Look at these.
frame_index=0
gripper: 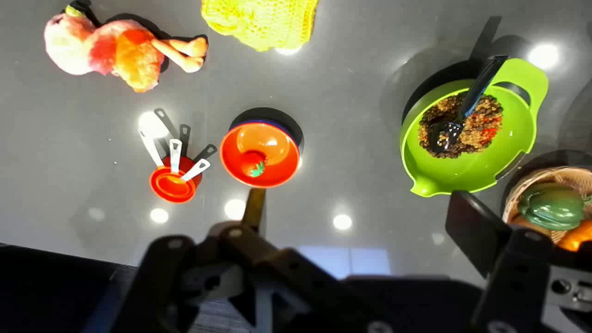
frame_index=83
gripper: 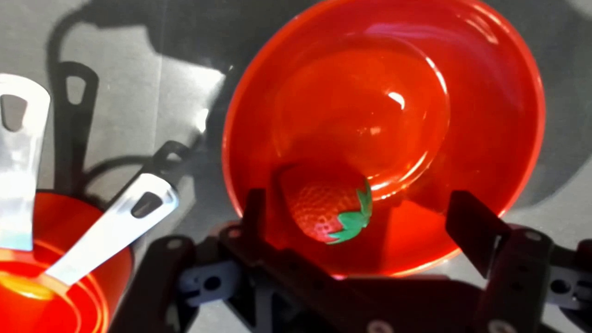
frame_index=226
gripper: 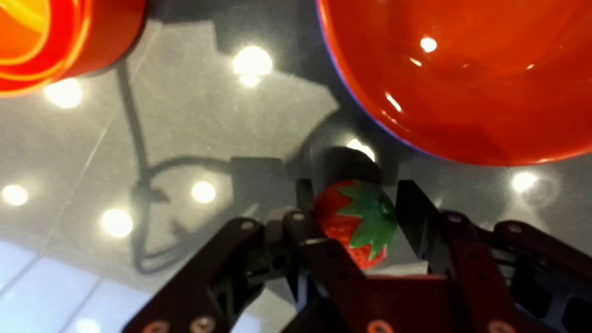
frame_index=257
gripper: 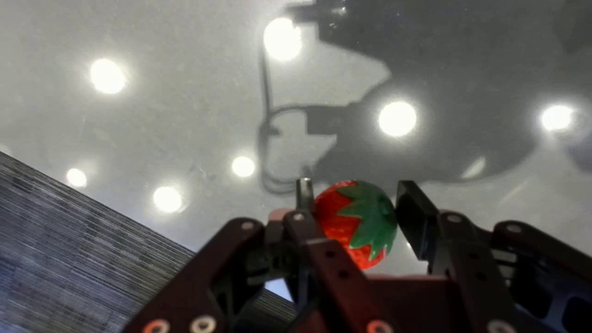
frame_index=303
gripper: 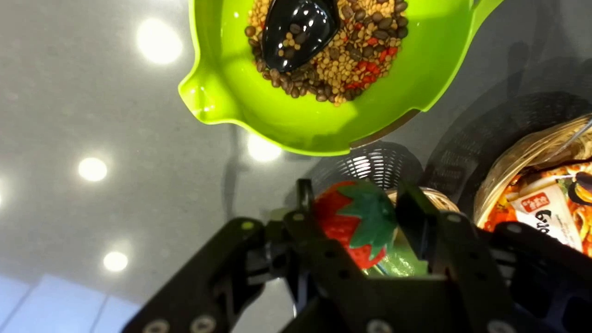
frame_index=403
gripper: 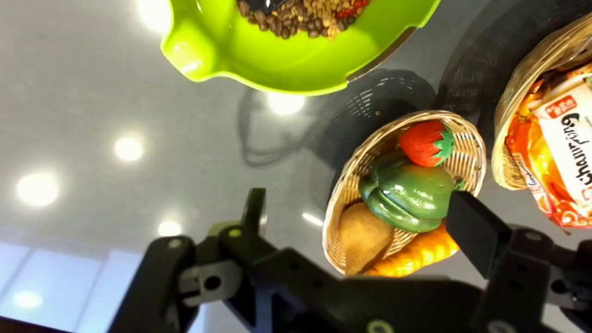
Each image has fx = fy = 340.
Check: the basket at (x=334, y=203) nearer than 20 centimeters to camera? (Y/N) N.
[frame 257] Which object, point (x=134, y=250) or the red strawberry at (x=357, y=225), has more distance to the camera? Point (x=134, y=250).
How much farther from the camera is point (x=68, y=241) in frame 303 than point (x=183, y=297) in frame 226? 27.6 centimeters.
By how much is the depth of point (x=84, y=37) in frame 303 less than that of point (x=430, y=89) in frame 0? 26.8 centimeters.
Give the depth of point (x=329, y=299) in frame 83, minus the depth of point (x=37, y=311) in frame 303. -31.8 centimeters.
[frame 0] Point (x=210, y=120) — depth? 61.1 centimeters.
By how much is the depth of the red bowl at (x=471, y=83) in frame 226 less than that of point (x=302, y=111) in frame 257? 19.4 centimeters.
